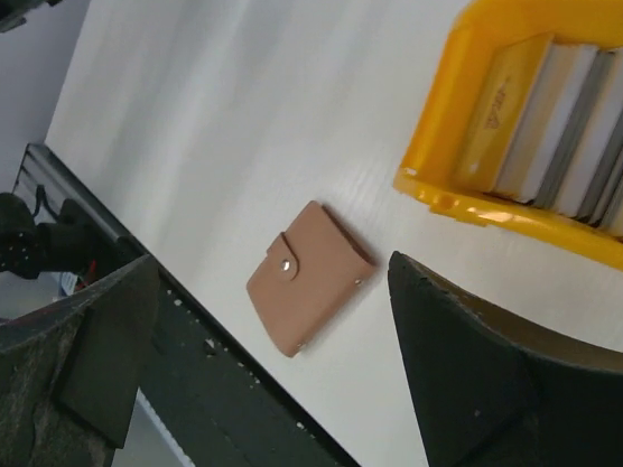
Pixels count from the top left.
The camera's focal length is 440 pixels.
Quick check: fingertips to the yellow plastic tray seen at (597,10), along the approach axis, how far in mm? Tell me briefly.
115 mm or so.
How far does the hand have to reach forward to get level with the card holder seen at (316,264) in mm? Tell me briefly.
103 mm more.
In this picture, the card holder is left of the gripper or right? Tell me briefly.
It's right for the card holder.
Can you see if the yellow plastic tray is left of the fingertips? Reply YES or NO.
NO
